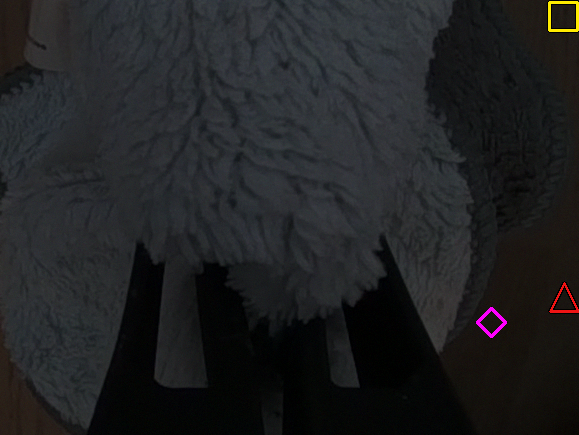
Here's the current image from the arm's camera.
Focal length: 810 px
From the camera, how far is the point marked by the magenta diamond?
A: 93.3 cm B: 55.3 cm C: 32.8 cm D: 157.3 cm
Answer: B: 55.3 cm
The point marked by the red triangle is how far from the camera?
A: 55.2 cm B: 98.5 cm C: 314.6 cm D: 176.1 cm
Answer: A: 55.2 cm
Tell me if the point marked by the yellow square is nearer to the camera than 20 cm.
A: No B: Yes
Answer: A: No
